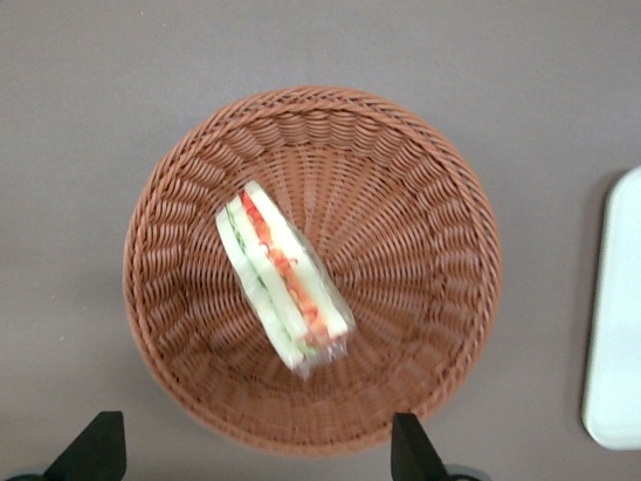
<question>Does the hand's line of travel pass the reddish-brown woven basket near (381, 194) at a distance of 50 millimetres or less? Format: JSON</question>
<answer>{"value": false}</answer>
<question>How far forward must the end effector still travel before its fingertips come level with the reddish-brown woven basket near (381, 194) in mm? A rough figure will do. Format: JSON</question>
<answer>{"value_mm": 232}</answer>
